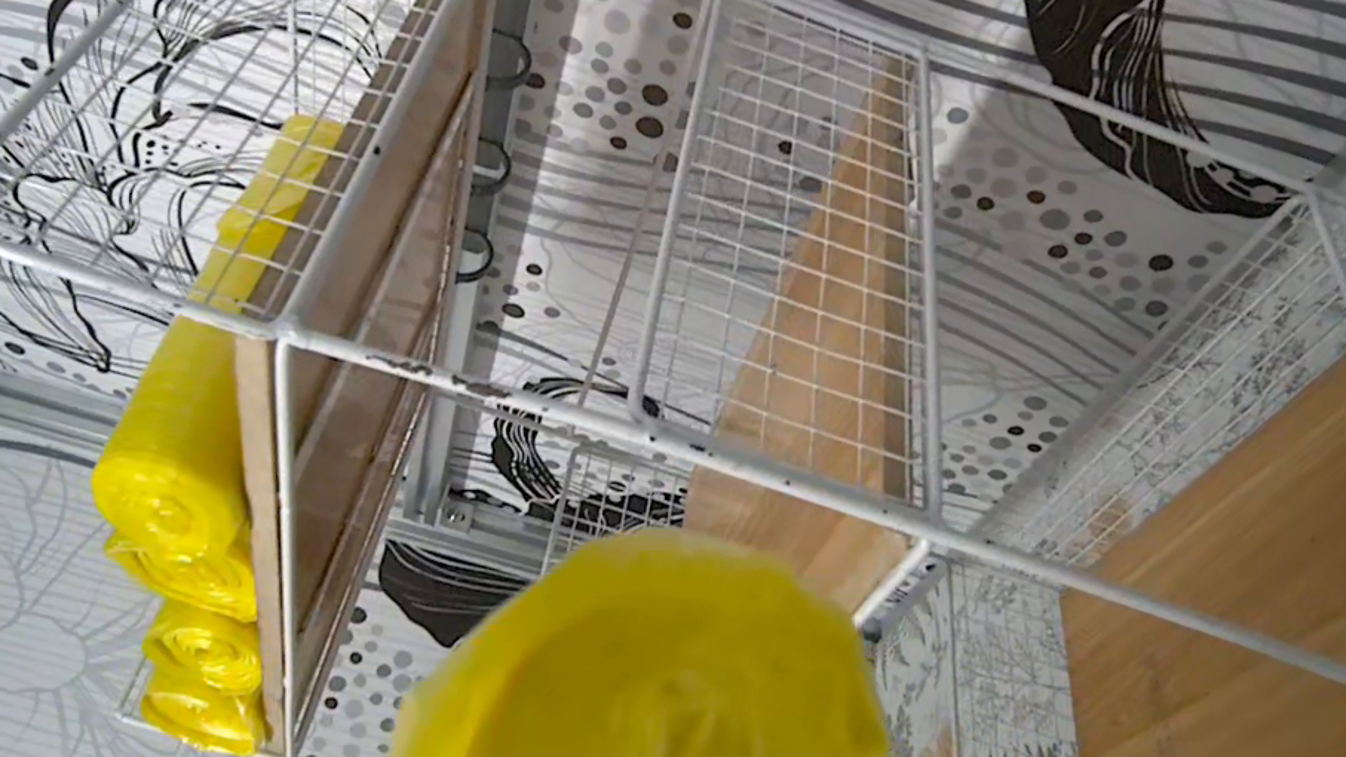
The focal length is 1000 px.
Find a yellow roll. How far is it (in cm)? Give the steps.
Pixel: (193, 638)
Opposite edges: (154, 623), (260, 671)
Size in pixels = √((260 - 154)² + (671 - 623)²) = 116 px
True size ≈ 4.1 cm
Distance = focal length × true size / size in pixels = 1000 × 4.1 / 116 = 35.3 cm
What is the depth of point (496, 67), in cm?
53.8
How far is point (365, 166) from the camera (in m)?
0.257
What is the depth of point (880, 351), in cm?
27.6
